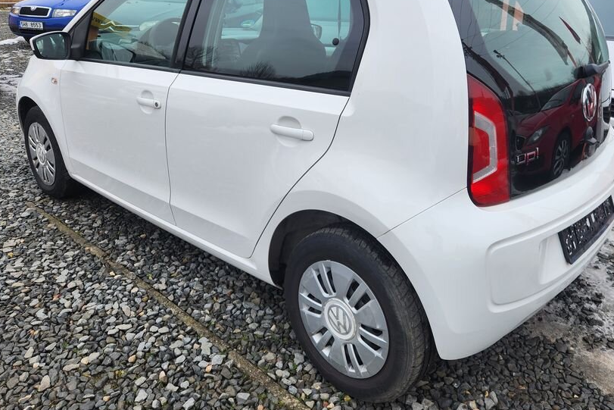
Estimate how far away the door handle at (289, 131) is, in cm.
154.3
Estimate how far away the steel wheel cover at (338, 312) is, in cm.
161.5
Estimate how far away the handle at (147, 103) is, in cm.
205.0
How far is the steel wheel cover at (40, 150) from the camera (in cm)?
309.9
